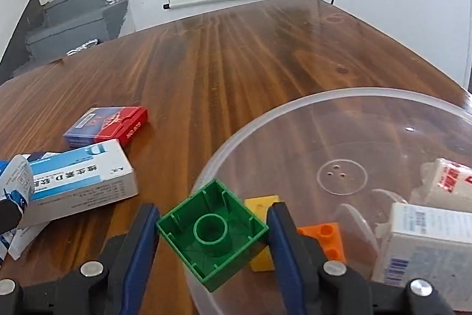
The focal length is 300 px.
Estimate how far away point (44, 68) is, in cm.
76.9
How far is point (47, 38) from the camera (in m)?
1.702
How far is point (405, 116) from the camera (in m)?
0.207
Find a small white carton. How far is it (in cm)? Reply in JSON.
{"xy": [441, 251], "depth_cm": 9.5}
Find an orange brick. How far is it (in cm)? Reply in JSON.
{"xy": [326, 233], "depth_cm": 14.8}
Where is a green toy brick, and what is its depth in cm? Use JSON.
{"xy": [208, 233], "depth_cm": 11.4}
